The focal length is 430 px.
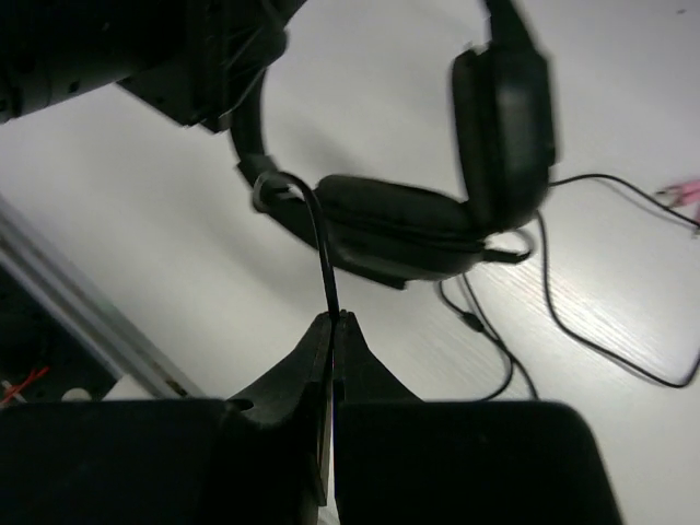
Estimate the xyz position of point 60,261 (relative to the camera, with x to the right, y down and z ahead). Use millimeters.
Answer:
(-297, -4, 436)

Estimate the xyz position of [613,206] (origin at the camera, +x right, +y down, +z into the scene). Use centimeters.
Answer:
(23.4, -5.4, 38.5)

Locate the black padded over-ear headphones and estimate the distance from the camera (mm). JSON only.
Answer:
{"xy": [505, 120], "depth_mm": 178}

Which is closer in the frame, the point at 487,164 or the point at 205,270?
the point at 487,164

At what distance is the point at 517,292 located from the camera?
383 mm

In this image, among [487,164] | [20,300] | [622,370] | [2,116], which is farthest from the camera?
[20,300]

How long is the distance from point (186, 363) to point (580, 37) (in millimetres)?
489

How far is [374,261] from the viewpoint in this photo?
211 millimetres

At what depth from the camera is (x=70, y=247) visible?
438mm

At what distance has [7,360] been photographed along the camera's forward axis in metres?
0.383

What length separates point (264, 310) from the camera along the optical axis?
40.5 cm

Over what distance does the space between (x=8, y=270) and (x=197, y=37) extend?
1.376ft

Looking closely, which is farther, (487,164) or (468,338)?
(468,338)

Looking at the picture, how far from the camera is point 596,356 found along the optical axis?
1.204ft

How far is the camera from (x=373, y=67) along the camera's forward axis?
431mm

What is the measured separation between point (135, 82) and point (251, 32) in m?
0.061

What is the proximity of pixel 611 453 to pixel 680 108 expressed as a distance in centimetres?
31.4

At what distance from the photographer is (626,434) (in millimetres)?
355
